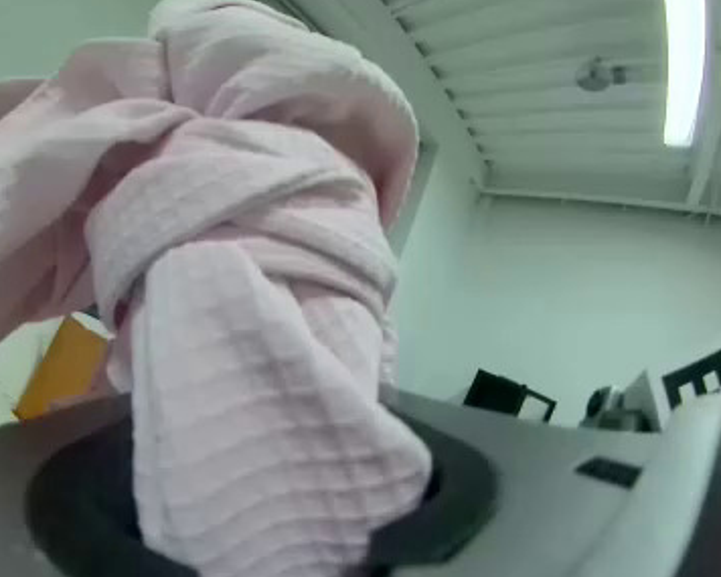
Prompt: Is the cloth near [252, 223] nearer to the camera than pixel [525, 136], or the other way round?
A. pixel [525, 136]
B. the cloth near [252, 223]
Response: B.

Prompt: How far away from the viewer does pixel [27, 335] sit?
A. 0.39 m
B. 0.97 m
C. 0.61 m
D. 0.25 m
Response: C.

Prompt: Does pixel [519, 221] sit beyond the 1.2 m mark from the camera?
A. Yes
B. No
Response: A.

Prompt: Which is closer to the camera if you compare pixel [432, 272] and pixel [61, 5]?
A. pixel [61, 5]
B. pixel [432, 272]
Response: A.

